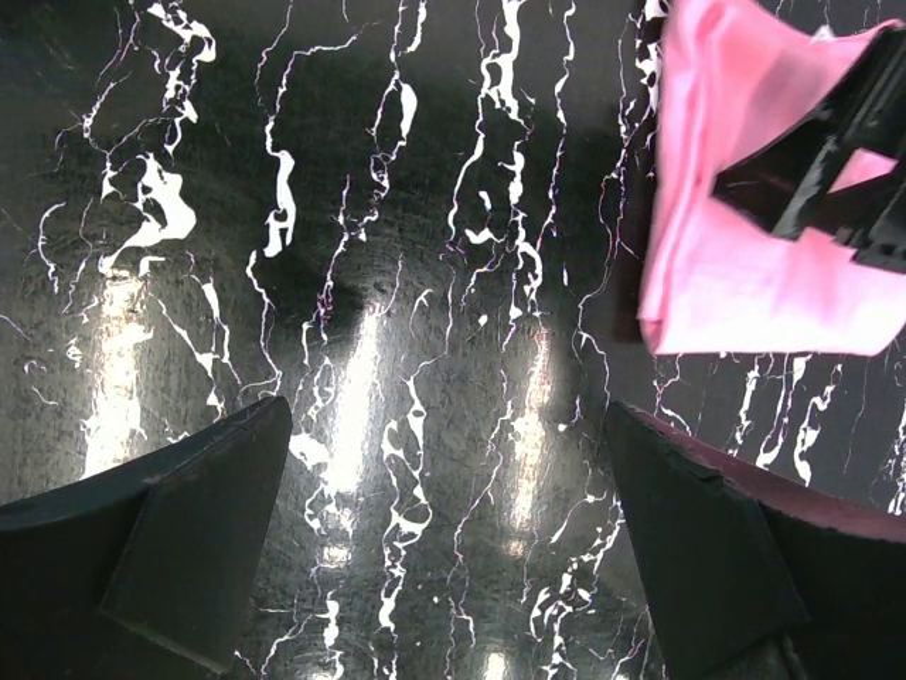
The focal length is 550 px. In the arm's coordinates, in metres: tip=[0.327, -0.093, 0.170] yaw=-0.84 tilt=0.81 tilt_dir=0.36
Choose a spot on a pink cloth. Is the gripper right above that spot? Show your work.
Pink cloth: pixel (728, 286)
Going straight down, the gripper lands at: (344, 345)
Offset right in the image: about 0.237 m
Offset up in the image: about 0.035 m
Image right, in the arm's axes = (cos(yaw), sin(yaw)) = (cos(-0.84), sin(-0.84)) = (0.667, -0.745)
Image up, in the arm's axes = (-sin(yaw), cos(yaw)) = (0.745, 0.667)
Move = offset right * image right + offset up * image up = 0.237 * (0.667, -0.745) + 0.035 * (0.745, 0.667) = (0.184, -0.153) m
Goal = tip + move = (0.327, -0.093) + (0.184, -0.153) = (0.511, -0.246) m
Length of the move = sqrt(0.184^2 + (-0.153)^2) = 0.239 m
Lined up (within 0.02 m)? 0.239 >= 0.02, so no
